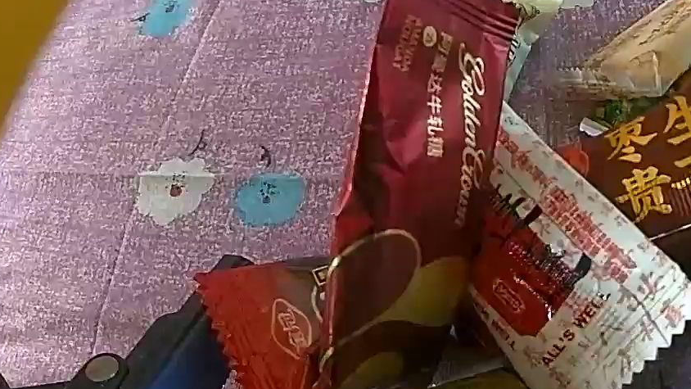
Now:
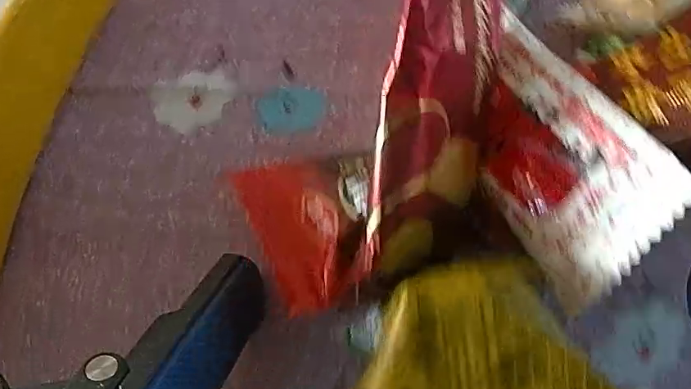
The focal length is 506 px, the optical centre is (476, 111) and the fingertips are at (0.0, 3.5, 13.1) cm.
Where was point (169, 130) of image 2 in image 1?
[149, 221]
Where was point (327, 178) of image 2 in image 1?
[300, 284]
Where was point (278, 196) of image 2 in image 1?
[250, 304]
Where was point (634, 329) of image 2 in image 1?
out of view
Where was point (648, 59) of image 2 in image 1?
[648, 133]
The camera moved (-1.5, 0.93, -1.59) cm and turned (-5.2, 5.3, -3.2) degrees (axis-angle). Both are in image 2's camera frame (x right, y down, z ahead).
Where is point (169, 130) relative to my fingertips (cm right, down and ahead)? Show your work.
Same point in image 1: (149, 221)
Lens distortion: too large to triangulate
Estimated depth ~ 13.0 cm
Right of the camera ~ -9.1 cm
Down from the camera ~ 0.6 cm
From the fingertips = (right, down, depth) - fingertips = (-9.1, 0.6, 13.0) - (0.0, 3.5, 13.1) = (-9.1, -2.9, -0.1) cm
Between the fingers? no
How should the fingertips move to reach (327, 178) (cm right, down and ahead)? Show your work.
Same point in image 1: (300, 284)
Lens distortion: too large to triangulate
Estimated depth ~ 11.6 cm
Right of the camera = (x - centre x) * depth / focal length = (327 - 476) * 11.6 / 506 = -3.4 cm
Down from the camera = (y - centre y) * depth / focal length = (178 - 111) * 11.6 / 506 = 1.5 cm
From the fingertips = (right, down, depth) - fingertips = (-3.4, 1.5, 11.6) - (0.0, 3.5, 13.1) = (-3.4, -2.0, -1.5) cm
Between the fingers? no
